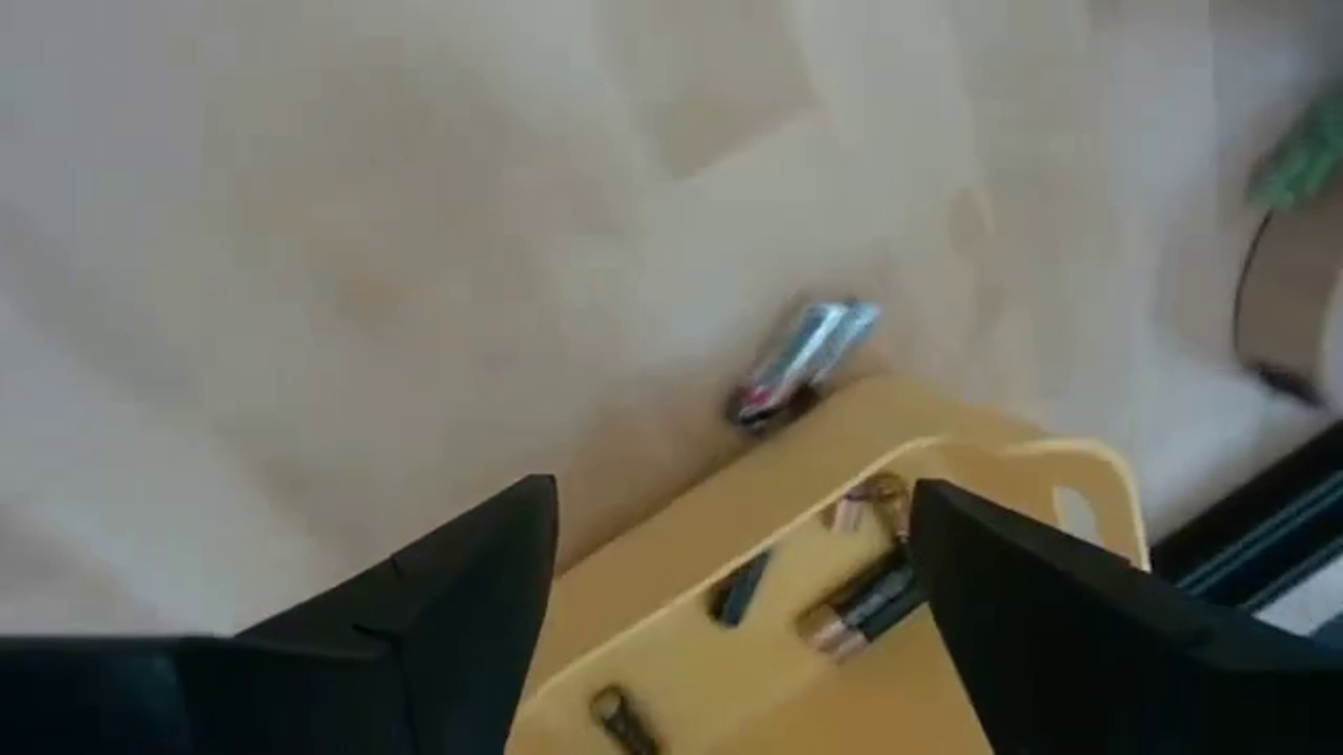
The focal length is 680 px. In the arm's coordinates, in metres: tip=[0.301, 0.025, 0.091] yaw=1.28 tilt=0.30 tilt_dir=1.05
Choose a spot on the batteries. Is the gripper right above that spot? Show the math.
Batteries: pixel (800, 359)
Spot straight below the gripper: (614, 307)
Gap right in the image ~ 0.056 m
Gap up in the image ~ -0.019 m
Image right, in the arm's axes = (cos(yaw), sin(yaw)) = (cos(1.28), sin(1.28)) = (0.287, 0.958)
Image up, in the arm's axes = (-sin(yaw), cos(yaw)) = (-0.958, 0.287)
Move = gap right * image right + gap up * image up = 0.056 * (0.287, 0.958) + (-0.019) * (-0.958, 0.287) = (0.034, 0.048) m
New position = tip + move = (0.301, 0.025) + (0.034, 0.048) = (0.335, 0.073) m
Distance to move = sqrt(0.034**2 + 0.048**2) = 0.059 m
Lined up (within 0.02 m)? 0.059 >= 0.02, so no
